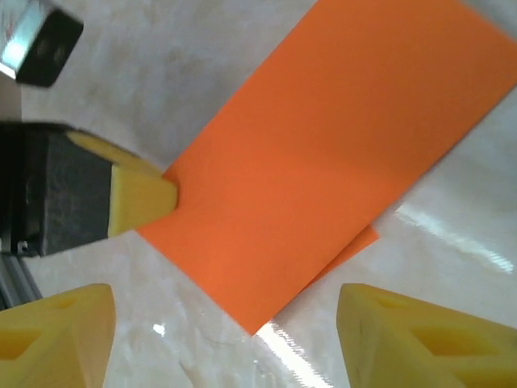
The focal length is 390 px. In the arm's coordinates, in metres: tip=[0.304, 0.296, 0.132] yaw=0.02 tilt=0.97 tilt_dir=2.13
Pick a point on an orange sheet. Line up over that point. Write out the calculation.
Orange sheet: at (391, 69)
Going straight down, the gripper lands at: (375, 295)
Gap right in the picture ≈ 0.029 m
Gap up in the picture ≈ 0.099 m
Picture right, in the arm's axes = (cos(yaw), sin(yaw)) = (cos(0.02), sin(0.02)) = (1.000, 0.020)
Picture up, in the arm's axes = (-sin(yaw), cos(yaw)) = (-0.020, 1.000)
Move = gap right × picture right + gap up × picture up = 0.029 × (1.000, 0.020) + 0.099 × (-0.020, 1.000) = (0.027, 0.100) m
New position = tip + move = (0.304, 0.296) + (0.027, 0.100) = (0.331, 0.396) m
Distance to move = √(0.027² + 0.100²) = 0.104 m
Already lined up (within 0.02 m)? 0.104 ≥ 0.02, so no
